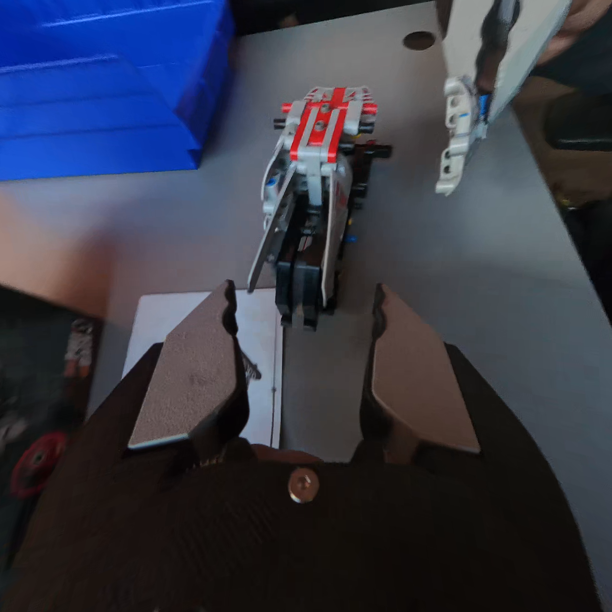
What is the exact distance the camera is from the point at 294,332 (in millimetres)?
195

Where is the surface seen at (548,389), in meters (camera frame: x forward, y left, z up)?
(0.163, -0.154, -0.053)

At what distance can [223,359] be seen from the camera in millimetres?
83

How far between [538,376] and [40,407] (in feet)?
1.045

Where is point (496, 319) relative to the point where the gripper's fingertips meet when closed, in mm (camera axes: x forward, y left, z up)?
(29, -135, -25)

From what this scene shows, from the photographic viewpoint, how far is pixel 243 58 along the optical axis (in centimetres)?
32.6

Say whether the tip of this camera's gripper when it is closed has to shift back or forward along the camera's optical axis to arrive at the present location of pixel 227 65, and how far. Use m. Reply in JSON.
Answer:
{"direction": "forward", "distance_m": 0.172}

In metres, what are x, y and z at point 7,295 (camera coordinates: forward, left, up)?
(0.153, 0.178, 0.007)

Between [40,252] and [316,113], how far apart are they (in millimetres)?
295

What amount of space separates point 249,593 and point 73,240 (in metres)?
0.327

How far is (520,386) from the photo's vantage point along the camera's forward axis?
16.6 centimetres

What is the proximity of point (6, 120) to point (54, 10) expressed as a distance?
0.669 ft

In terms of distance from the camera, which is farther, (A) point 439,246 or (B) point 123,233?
(B) point 123,233

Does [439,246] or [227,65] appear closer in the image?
[439,246]

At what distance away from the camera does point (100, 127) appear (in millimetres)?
224

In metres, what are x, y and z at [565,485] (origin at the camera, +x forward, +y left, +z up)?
(0.146, -0.148, -0.102)

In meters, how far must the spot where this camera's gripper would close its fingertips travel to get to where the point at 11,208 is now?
0.358

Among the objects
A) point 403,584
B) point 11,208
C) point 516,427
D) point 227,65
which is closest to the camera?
point 403,584

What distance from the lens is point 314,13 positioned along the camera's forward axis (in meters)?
0.352

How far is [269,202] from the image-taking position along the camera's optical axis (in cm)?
14.9

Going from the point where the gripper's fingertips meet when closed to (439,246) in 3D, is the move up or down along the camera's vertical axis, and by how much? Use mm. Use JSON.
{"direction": "up", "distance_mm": 32}

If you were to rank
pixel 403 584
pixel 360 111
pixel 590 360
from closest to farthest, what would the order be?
pixel 403 584
pixel 360 111
pixel 590 360

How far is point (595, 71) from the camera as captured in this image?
23.5cm

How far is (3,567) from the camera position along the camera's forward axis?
13.5 centimetres

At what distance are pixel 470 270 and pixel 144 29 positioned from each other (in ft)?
1.495

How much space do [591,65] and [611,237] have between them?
160mm

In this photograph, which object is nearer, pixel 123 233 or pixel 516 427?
pixel 516 427
